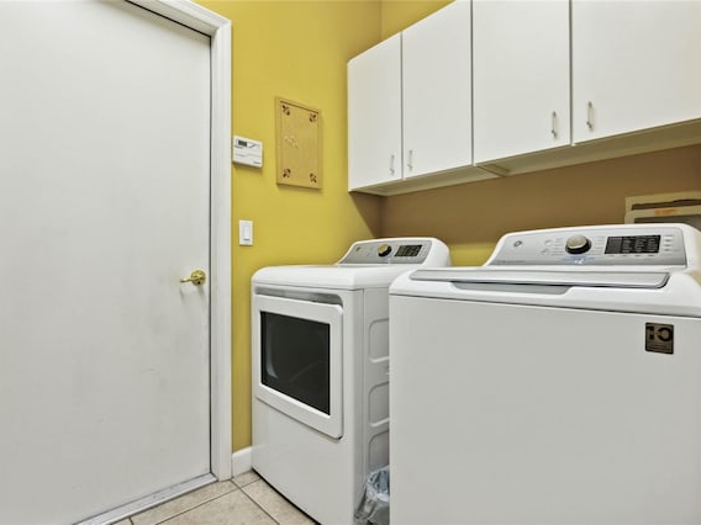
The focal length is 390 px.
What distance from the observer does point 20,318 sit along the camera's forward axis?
1.30 meters

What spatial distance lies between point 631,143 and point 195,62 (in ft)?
5.82

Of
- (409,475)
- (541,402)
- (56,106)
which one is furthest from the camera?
(56,106)

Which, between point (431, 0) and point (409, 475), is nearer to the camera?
point (409, 475)

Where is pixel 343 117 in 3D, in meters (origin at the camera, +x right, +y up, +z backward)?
(-0.04, 0.82, -2.22)

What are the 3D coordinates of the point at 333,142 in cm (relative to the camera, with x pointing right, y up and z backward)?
(-9, 67, -216)

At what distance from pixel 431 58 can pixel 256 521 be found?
2051mm

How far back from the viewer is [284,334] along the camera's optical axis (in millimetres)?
1620

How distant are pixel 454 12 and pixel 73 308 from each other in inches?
76.5

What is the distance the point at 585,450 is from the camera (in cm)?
81

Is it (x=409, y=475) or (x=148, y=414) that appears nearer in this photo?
(x=409, y=475)

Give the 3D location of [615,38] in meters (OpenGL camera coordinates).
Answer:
(0.85, 0.72, -1.28)

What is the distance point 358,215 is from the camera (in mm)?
2317

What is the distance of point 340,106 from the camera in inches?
86.5

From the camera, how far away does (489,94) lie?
160 centimetres

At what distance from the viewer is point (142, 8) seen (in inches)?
61.1

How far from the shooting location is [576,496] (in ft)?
2.69

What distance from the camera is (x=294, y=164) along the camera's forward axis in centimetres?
196

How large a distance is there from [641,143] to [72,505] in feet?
8.05

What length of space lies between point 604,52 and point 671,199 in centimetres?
60

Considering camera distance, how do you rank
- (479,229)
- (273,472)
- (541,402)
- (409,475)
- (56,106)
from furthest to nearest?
(479,229)
(273,472)
(56,106)
(409,475)
(541,402)

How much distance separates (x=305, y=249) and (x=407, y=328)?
3.40 feet

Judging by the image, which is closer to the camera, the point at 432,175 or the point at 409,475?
the point at 409,475
